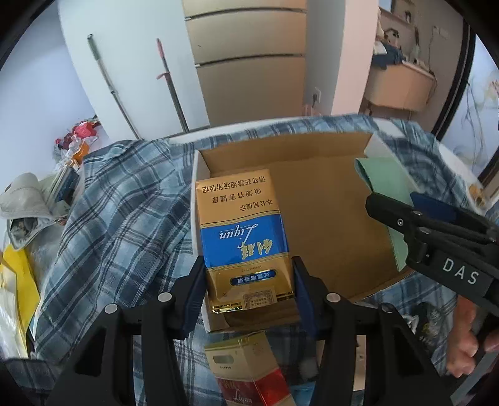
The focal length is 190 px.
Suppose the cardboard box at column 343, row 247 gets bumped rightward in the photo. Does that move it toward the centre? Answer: no
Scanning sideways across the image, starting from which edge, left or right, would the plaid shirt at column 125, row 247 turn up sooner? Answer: left
